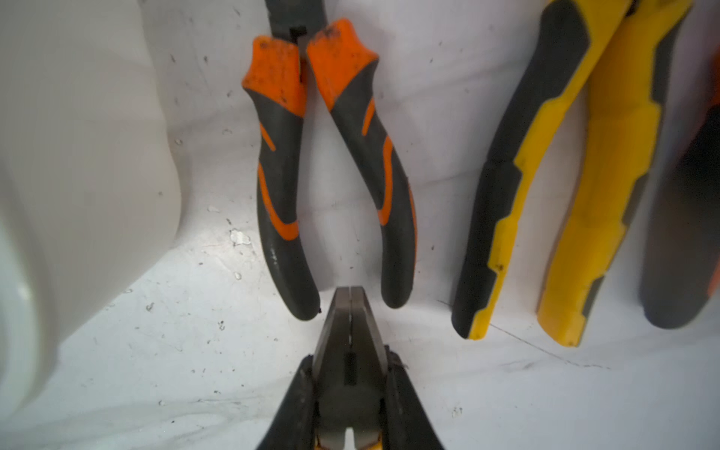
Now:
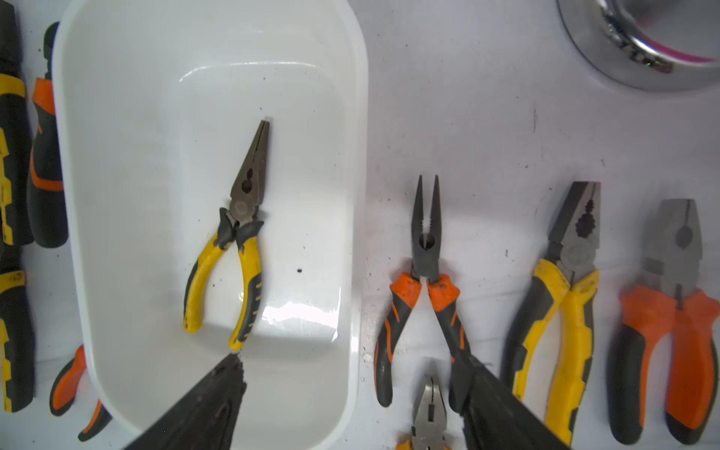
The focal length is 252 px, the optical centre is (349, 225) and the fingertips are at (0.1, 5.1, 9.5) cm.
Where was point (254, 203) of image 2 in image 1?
out of view
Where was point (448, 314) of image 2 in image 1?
[354, 109]
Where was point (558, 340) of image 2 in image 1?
[577, 165]
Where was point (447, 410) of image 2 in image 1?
[380, 318]
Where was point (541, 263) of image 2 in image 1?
out of view
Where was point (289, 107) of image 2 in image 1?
out of view
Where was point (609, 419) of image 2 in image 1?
[640, 292]
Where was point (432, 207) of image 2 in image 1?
out of view
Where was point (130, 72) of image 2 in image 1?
out of view
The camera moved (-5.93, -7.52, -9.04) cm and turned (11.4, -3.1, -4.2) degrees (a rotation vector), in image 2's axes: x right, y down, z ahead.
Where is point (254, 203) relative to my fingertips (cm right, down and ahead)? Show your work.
Same point in image 1: out of view, so can't triangulate
Depth ≈ 18.4 cm
Right of the camera = (x − centre x) × depth ÷ focal length = (254 − 349) × 18.4 ÷ 252 = -6.9 cm
Down from the camera = (y − centre y) × depth ÷ focal length = (203 − 225) × 18.4 ÷ 252 = -1.6 cm
Offset = (right, down, depth) − fingertips = (-6.9, -1.6, 18.4) − (0.1, 5.1, 9.5) = (-7.0, -6.7, 8.9) cm
Between the fingers? no
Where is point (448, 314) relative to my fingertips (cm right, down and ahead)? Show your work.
Same point in image 1: (354, 109)
Lens distortion: small
Without the rotation = (354, 109) rotated by (-11.4, 3.1, 4.2) degrees = (373, 166)
Shift in y = 166 − 314 = -148 px
Pixels from centre = 166 − 225 = -59 px
Depth = (focal length × move down − pixels from centre × move ahead) ÷ shift = (252 × (-7.52) − (-59) × (-9.04)) ÷ (-148) = (-1895.04 − 533.36) ÷ (-148) = -2428.4 ÷ (-148) = 16.4 cm
Right of the camera ≈ 6.5 cm
Down from the camera ≈ 5.4 cm
Offset = (right, down, depth) − fingertips = (6.5, 5.4, 16.4) − (0.1, 5.1, 9.5) = (6.4, 0.3, 6.9) cm
Between the fingers? no
